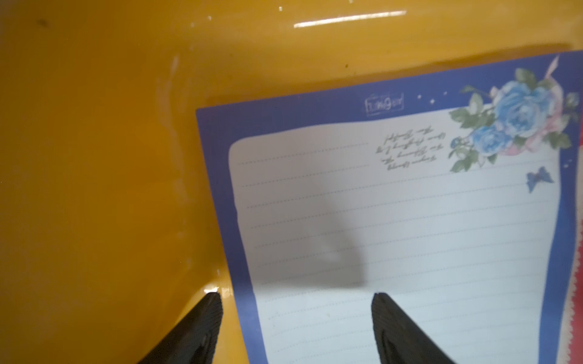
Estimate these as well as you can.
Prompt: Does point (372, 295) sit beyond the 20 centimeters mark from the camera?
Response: No.

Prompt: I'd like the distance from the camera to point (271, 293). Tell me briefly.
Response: Along the camera's viewing axis, point (271, 293) is 10.6 centimeters out.

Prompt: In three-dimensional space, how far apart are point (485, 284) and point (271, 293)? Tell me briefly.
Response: The straight-line distance between point (485, 284) and point (271, 293) is 11.0 centimeters.

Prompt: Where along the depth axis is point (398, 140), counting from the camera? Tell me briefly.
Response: In camera coordinates, point (398, 140) has a depth of 9.0 centimeters.

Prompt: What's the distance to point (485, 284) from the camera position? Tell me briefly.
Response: The distance between the lens and point (485, 284) is 10.5 centimeters.

